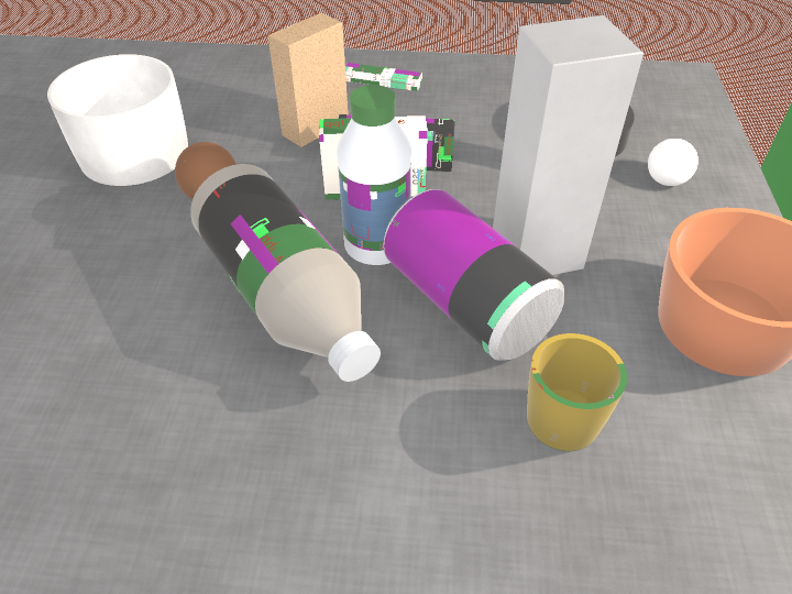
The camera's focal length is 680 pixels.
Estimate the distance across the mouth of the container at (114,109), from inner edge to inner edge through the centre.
About 9.7 cm
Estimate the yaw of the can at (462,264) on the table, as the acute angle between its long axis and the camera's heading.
About 37 degrees
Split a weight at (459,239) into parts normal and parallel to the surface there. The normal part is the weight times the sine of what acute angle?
About 75 degrees
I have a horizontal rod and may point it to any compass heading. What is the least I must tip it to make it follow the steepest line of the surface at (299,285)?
About 35 degrees
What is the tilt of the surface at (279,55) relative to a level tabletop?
About 90 degrees
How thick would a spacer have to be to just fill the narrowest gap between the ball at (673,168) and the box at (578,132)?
About 10.2 cm
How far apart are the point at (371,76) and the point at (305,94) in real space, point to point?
About 12.3 cm
